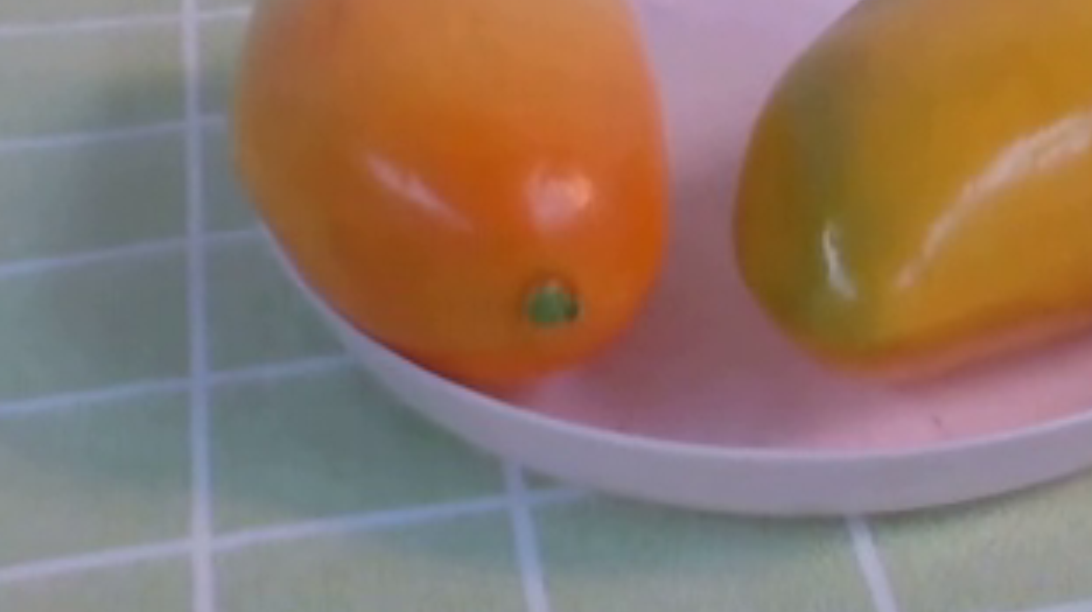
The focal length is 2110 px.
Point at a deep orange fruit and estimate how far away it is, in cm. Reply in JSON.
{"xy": [442, 106], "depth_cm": 28.9}
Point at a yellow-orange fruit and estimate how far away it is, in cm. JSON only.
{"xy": [1083, 106], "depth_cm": 27.9}
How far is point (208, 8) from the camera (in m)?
0.43
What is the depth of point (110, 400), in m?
0.34
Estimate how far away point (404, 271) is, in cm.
29.3
